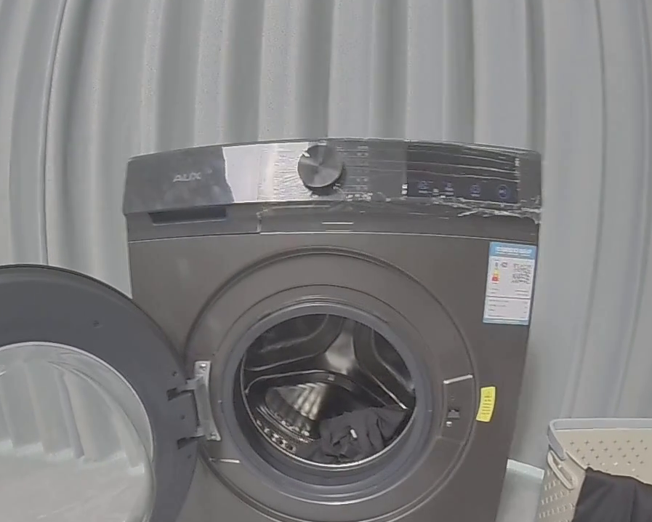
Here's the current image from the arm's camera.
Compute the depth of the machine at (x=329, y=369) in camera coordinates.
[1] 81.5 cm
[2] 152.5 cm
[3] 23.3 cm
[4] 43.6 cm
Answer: 1
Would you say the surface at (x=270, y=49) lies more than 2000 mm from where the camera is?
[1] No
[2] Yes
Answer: 1
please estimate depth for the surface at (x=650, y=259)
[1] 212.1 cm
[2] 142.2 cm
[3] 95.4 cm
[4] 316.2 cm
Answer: 3
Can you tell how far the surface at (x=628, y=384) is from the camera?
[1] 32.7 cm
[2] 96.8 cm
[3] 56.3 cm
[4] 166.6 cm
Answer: 2
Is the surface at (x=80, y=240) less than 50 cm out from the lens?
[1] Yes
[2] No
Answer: 2
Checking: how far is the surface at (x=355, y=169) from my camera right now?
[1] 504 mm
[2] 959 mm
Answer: 1
